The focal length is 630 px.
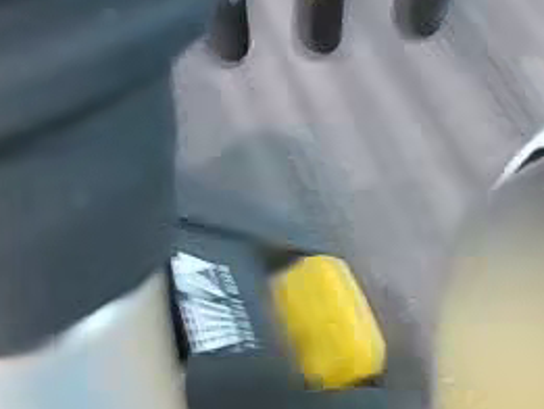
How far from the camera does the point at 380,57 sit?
0.68 m

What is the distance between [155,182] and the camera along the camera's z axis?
0.229 ft

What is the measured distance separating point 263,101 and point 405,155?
7.34 inches

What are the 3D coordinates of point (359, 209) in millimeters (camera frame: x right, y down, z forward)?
(91, 4, 667)

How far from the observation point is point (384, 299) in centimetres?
64.0

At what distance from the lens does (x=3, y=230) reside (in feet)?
0.20

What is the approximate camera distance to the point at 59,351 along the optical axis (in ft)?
0.25

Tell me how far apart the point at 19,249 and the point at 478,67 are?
2.073 feet

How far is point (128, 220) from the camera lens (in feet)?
0.23

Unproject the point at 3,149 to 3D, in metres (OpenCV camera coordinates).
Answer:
(-0.023, -0.005, 0.055)

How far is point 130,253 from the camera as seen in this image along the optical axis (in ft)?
0.24

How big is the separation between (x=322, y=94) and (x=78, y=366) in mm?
648

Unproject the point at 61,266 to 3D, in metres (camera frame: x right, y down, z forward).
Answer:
(-0.022, 0.006, 0.068)

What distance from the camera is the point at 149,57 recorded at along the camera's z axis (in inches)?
2.17

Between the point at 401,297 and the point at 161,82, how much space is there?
0.60 metres

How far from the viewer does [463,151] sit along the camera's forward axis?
24.67 inches
